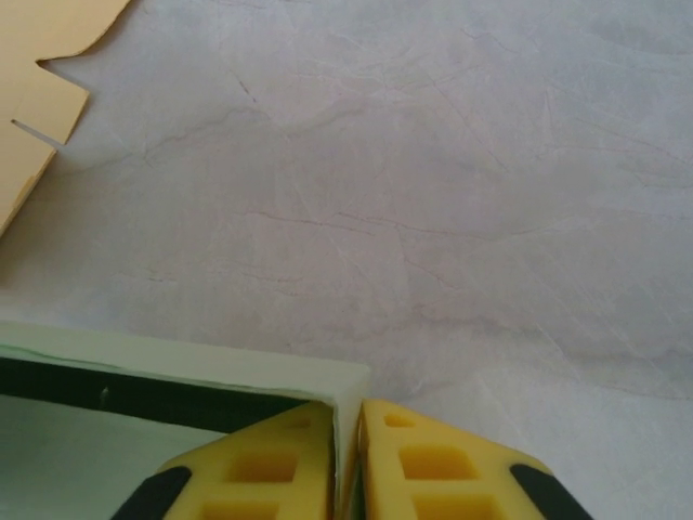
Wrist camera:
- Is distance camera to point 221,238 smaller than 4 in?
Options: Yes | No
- No
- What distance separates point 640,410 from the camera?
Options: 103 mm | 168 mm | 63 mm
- 168 mm
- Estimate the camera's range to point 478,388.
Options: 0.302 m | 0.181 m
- 0.181 m
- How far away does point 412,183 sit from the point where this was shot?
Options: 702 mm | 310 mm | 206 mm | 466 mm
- 206 mm
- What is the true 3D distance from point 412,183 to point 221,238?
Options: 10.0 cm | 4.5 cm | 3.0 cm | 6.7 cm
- 10.0 cm
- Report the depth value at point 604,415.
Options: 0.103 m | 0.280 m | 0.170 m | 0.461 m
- 0.170 m
